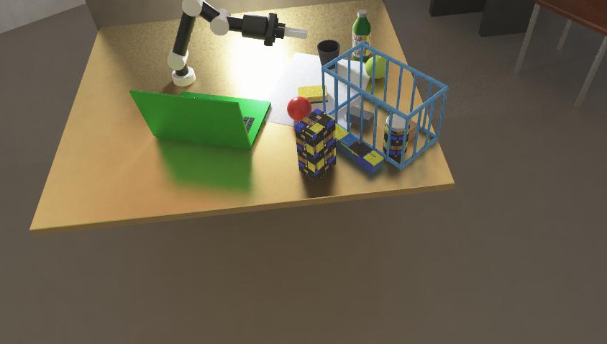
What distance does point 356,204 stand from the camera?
2.218 meters

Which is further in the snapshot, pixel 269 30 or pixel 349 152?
pixel 269 30

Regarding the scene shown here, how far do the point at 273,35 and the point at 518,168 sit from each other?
1413mm

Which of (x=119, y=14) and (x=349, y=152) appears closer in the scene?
(x=349, y=152)

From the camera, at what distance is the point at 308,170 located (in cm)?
135.5

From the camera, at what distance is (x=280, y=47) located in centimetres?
181.5

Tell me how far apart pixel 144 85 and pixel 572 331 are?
176.8cm

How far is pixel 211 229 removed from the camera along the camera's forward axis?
85.50 inches

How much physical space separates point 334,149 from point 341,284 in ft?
2.593

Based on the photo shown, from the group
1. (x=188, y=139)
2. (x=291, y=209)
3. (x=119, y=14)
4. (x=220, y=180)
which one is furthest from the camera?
(x=291, y=209)

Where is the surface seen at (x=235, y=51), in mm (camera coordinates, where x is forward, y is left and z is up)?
(1818, 253, 448)

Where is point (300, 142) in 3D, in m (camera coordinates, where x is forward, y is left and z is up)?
(1.297, 0.007, 0.077)

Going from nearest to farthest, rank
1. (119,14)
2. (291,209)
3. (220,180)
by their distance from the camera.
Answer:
(220,180), (119,14), (291,209)

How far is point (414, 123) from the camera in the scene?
4.714 ft

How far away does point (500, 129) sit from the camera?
2474mm

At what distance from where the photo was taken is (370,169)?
4.483 ft

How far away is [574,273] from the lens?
192.2cm

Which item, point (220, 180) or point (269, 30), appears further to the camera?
point (269, 30)

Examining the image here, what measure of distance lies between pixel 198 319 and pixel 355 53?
1162 mm

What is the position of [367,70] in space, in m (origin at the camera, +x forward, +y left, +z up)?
(1.623, -0.214, 0.338)

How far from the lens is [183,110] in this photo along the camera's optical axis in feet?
4.506

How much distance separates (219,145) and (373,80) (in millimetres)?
513

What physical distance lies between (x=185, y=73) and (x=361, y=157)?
2.329 feet
